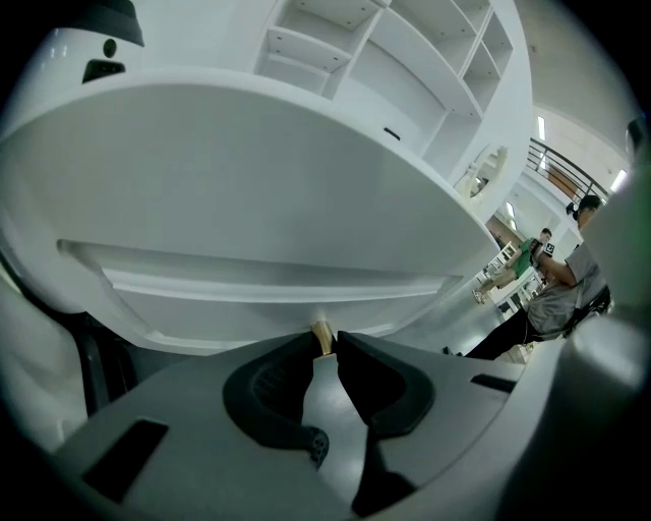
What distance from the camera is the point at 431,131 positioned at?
0.665 metres

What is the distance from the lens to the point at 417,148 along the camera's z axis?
0.739 meters

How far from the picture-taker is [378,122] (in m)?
0.609

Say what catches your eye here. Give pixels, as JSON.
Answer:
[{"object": "small brass drawer knob", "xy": [322, 335]}]

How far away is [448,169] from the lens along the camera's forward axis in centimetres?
65.8

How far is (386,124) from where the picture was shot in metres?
0.621

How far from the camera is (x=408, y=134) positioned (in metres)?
0.674
